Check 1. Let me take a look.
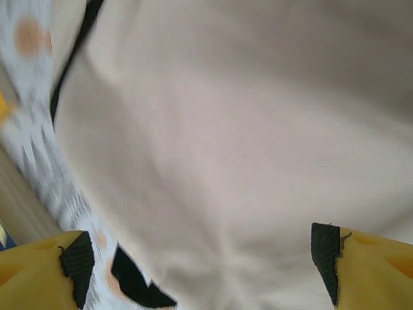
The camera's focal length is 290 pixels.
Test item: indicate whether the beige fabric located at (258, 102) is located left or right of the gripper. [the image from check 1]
right
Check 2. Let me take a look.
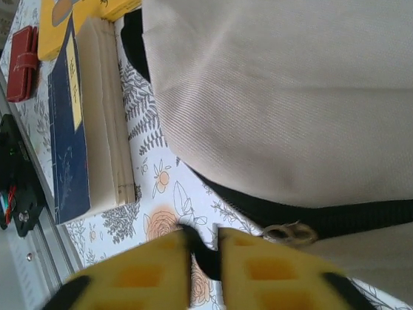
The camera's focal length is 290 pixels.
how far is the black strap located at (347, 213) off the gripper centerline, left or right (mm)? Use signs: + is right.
58
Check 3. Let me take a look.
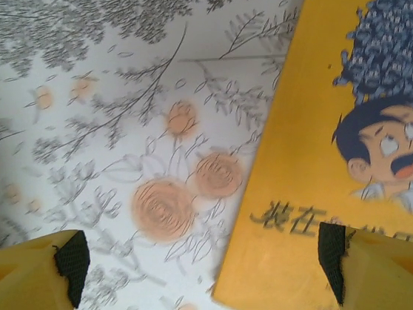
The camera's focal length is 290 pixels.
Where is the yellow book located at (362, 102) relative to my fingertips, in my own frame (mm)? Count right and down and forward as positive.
[77, -26, 61]
